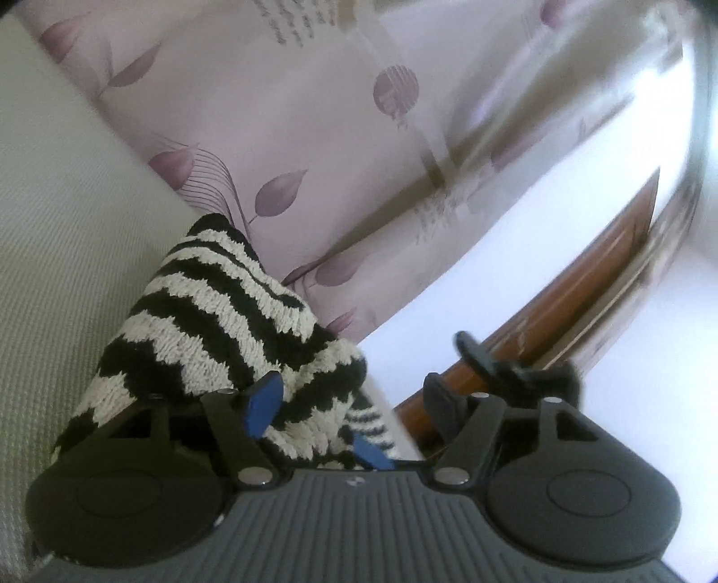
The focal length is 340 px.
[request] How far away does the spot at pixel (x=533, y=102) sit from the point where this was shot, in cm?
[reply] About 47.1 cm from the camera.
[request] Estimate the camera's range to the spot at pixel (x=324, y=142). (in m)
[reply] Maybe 0.416 m.
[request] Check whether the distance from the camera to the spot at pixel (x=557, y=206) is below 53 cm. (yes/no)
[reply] No
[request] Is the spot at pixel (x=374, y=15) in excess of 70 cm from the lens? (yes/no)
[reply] No
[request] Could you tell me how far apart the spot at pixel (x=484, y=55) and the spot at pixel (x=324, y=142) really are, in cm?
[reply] approx 29.8 cm
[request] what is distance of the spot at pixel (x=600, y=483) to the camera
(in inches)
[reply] 1.9 in.
